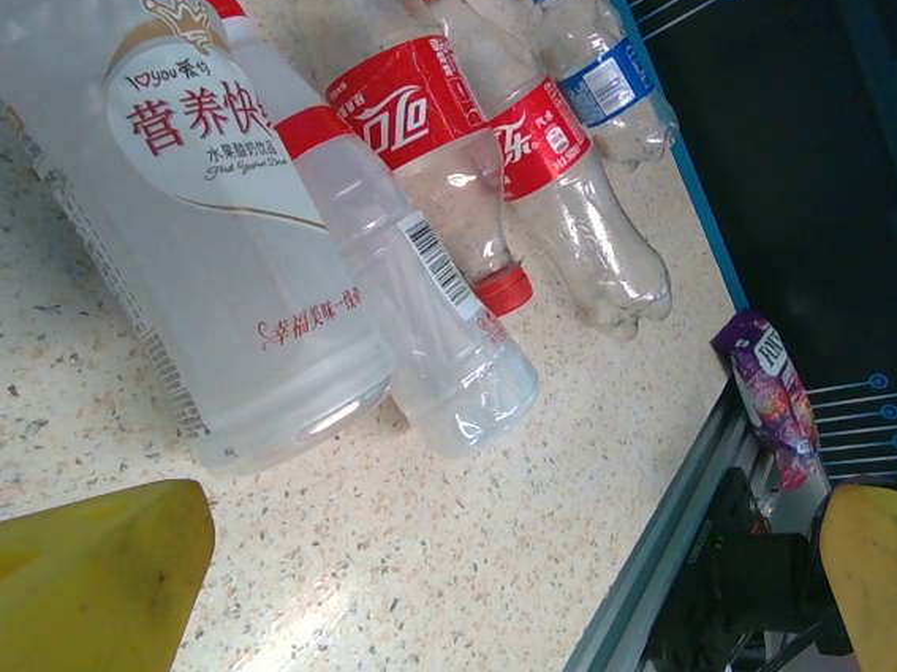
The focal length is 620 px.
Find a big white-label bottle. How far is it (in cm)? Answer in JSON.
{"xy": [174, 181], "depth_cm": 16.5}
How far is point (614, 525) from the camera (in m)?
0.374
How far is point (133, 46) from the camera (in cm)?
16.1
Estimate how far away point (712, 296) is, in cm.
58.9
